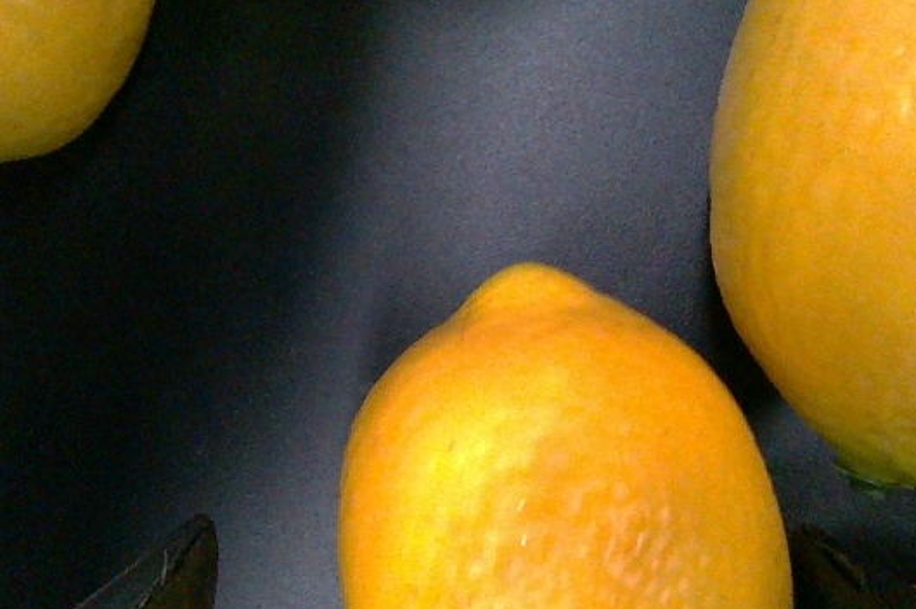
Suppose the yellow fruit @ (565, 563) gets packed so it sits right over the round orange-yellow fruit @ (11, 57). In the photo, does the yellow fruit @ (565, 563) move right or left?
Left.

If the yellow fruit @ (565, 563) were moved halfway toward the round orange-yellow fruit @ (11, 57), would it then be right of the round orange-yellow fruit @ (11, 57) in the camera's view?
Yes.

